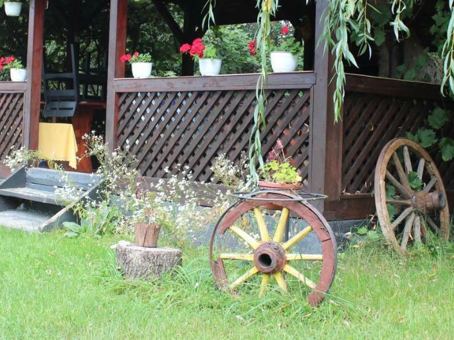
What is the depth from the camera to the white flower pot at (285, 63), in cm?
543.4
